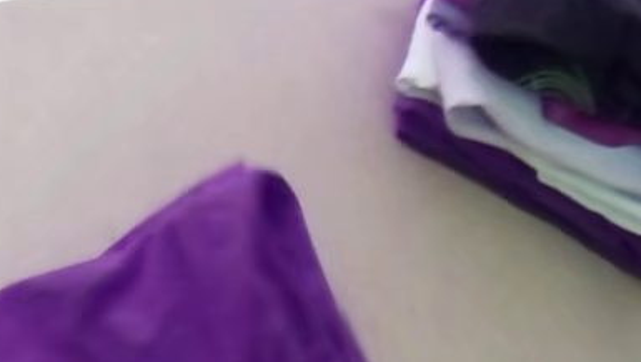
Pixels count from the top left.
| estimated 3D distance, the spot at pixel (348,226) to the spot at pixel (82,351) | 6.2 inches |
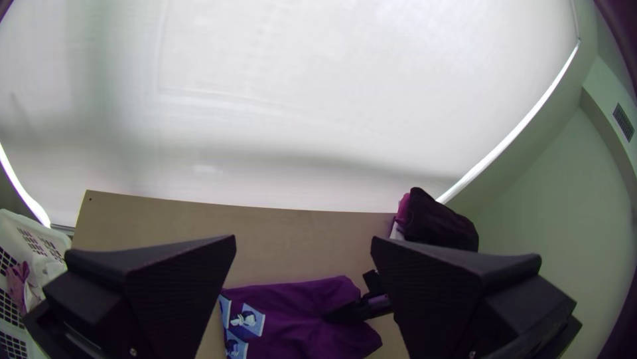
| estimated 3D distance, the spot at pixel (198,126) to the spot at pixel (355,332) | 21.6 inches |
